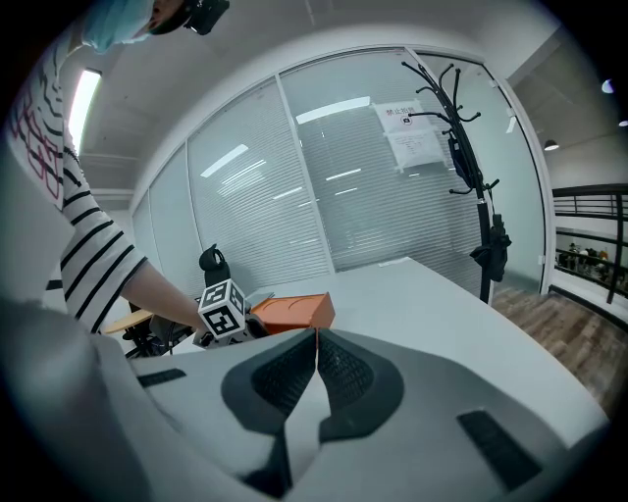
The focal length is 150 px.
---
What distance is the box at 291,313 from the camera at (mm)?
386

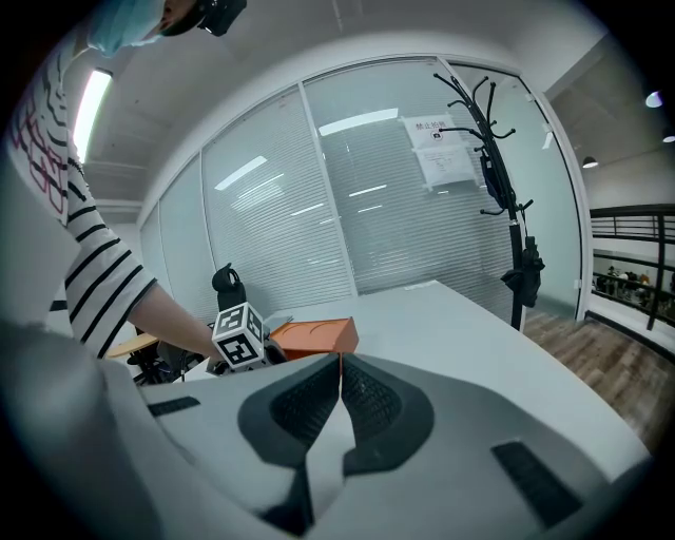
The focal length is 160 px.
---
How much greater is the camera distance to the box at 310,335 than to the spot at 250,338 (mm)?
196

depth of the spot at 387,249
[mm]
865

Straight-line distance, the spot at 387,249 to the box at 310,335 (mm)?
641

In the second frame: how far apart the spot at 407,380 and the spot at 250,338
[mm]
243

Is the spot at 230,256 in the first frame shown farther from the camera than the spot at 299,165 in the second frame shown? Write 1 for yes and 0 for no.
1

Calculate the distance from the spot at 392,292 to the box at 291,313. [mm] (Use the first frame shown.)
344

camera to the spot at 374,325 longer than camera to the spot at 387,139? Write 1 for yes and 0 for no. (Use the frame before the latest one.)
0

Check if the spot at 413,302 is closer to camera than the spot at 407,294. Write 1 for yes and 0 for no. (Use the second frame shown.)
1

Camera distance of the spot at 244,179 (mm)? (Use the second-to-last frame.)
957

